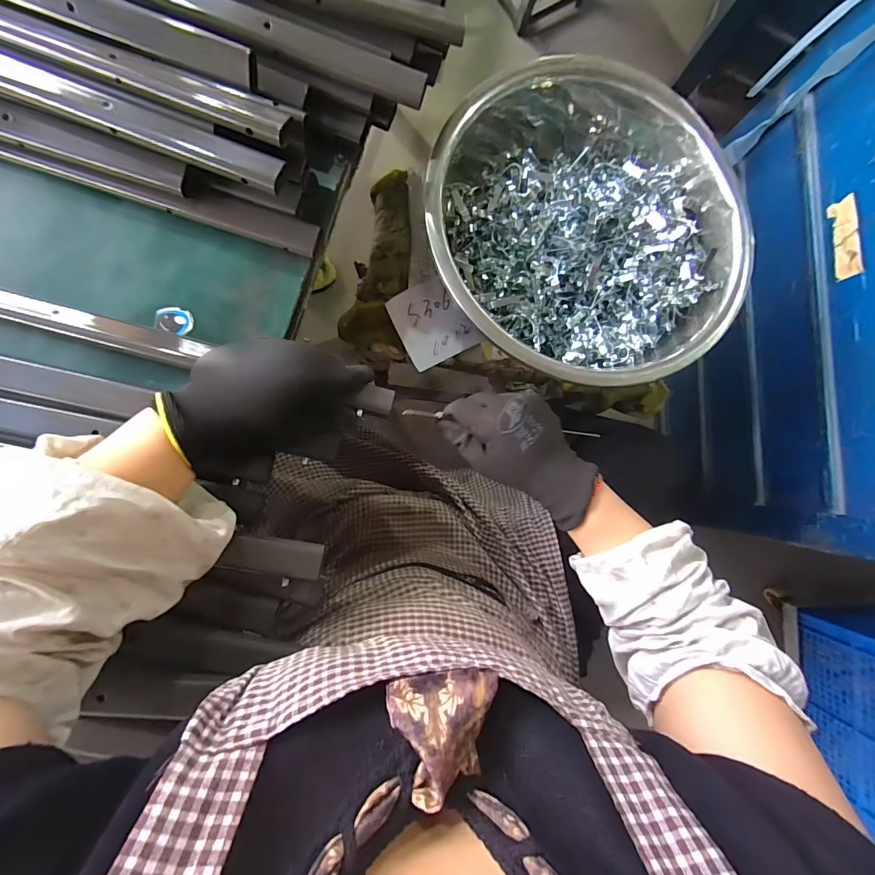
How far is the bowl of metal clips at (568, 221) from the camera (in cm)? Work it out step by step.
Edges: (587, 55), (587, 387)
Real size ~ 40.4 cm
Apparent size = 387 - 55 = 332 px
Focal length ~ 390 px
Distance from the camera = focal length * real size / apparent size = 390 * 40.4 / 332 = 47.5 cm
